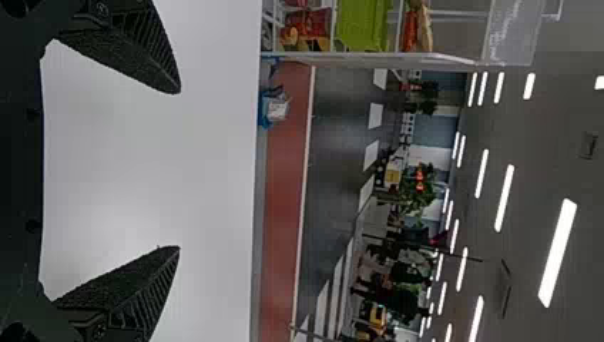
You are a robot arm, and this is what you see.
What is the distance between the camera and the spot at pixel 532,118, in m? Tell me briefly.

Measured from the camera, the spot at pixel 532,118 is 4.79 meters away.

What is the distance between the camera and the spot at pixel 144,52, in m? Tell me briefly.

Measured from the camera, the spot at pixel 144,52 is 0.14 meters away.

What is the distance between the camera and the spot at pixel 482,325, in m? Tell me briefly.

Measured from the camera, the spot at pixel 482,325 is 5.25 meters away.

